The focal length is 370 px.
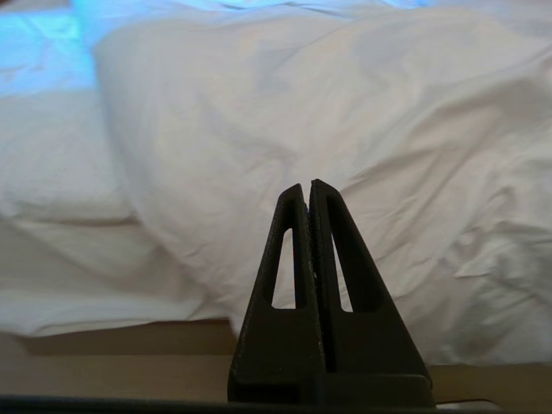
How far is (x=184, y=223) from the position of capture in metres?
0.453

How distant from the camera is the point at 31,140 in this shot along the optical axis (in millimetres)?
521

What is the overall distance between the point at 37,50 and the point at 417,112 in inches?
27.89

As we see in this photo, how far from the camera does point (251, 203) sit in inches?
17.28

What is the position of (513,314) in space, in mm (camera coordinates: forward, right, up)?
(586, 377, -171)

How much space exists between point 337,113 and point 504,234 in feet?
0.882

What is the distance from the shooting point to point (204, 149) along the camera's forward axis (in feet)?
1.496

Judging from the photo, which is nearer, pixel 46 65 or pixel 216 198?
pixel 216 198

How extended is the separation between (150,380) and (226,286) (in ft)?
1.674

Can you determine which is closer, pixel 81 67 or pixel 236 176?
pixel 236 176

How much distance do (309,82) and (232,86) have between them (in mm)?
102

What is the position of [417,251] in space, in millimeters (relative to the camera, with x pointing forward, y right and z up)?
(470, 178, -56)

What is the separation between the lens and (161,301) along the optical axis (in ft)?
1.948

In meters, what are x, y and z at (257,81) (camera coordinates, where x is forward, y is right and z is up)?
(0.501, -0.024, 0.168)

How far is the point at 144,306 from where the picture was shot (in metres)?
0.594

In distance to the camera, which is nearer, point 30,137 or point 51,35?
point 30,137

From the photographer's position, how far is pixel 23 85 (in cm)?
61.4

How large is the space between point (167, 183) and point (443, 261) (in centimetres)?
37.1

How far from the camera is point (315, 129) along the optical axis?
450 millimetres

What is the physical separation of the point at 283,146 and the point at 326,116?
69 mm

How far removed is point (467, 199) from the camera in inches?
18.64
